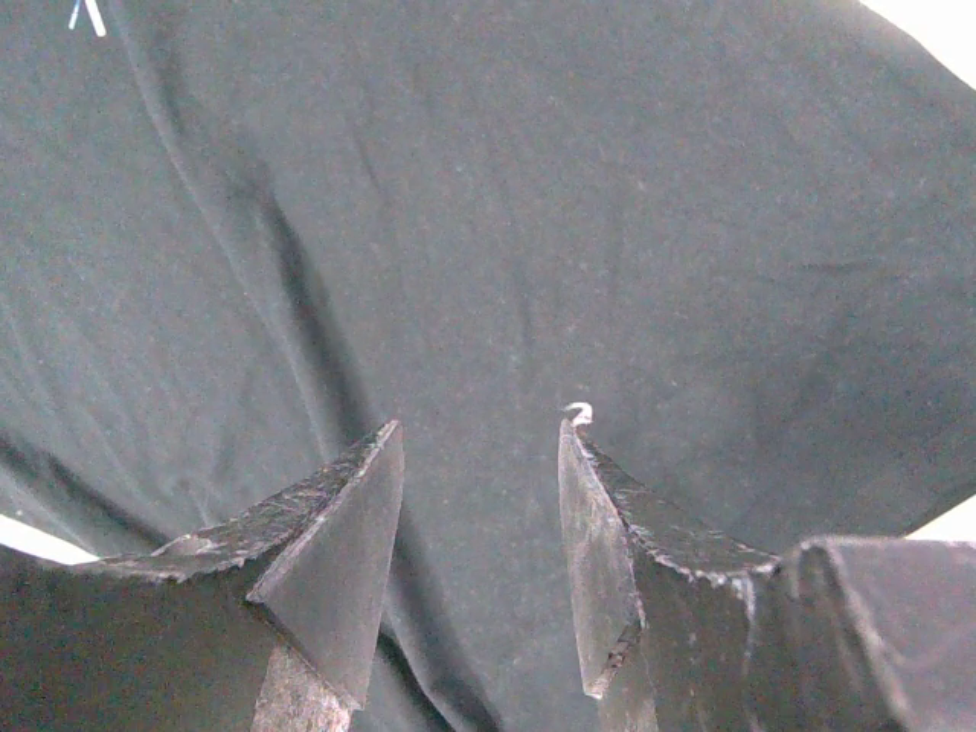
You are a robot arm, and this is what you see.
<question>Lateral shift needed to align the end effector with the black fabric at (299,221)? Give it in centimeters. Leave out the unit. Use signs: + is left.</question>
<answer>9.0</answer>
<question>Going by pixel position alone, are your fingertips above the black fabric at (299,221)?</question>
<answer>no</answer>
